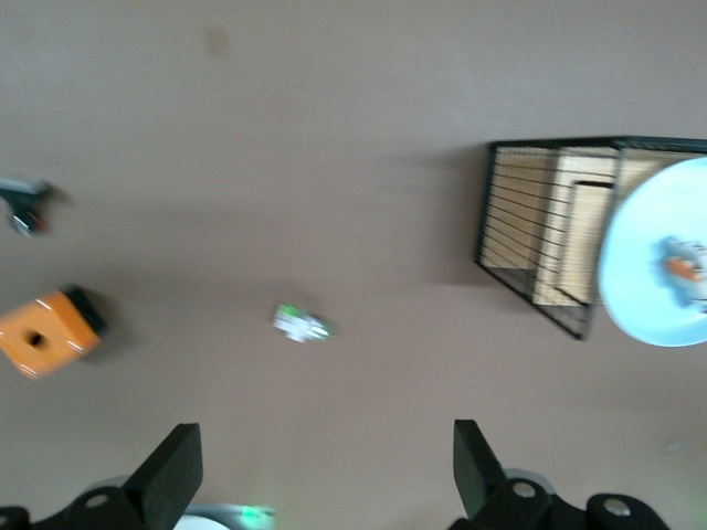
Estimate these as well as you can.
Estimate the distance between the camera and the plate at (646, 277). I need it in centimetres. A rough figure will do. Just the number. 41
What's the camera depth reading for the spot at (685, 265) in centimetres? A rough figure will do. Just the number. 39
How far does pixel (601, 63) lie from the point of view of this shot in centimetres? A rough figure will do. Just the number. 51
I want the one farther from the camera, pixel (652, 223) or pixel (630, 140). pixel (652, 223)
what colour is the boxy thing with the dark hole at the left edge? It's orange, with a black part on one end.
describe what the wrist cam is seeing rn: A plain greyish surface with a few small objects spread across it, including a blocky item and a small crumpled-looking piece near the middle. On the right there's a rack or basket with a round dish in front of it holding a small item. Two dark gripper fingers reach in from the bottom.
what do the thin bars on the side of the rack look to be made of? black metal wire
